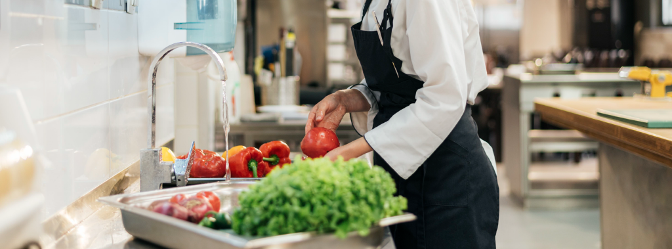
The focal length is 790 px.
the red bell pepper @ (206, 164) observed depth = 6 feet
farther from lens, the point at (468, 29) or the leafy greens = the point at (468, 29)
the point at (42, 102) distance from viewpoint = 4 feet
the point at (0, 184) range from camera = 4 feet
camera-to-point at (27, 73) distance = 4 feet
